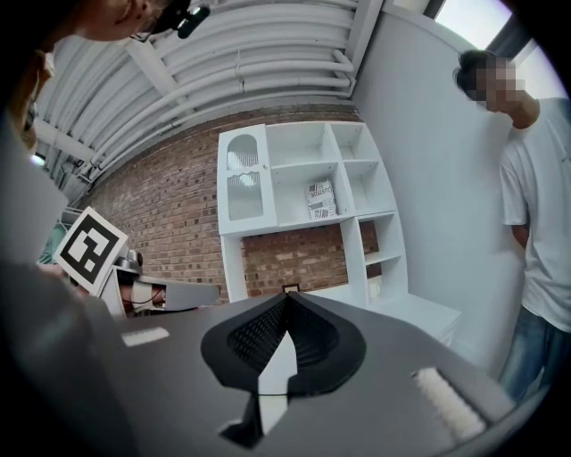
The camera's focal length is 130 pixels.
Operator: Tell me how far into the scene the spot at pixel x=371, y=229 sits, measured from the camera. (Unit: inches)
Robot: Around 36.5 inches.
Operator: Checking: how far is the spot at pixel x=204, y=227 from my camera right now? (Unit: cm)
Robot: About 94.2 centimetres from the camera.
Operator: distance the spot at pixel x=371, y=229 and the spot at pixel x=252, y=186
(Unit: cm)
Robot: ~90.0 centimetres
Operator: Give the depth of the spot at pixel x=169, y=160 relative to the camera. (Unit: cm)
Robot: I'd say 103.2 centimetres.
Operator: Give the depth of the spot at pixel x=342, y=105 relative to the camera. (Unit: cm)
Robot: 110.9 centimetres from the camera.
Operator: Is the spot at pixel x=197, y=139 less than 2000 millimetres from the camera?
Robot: yes
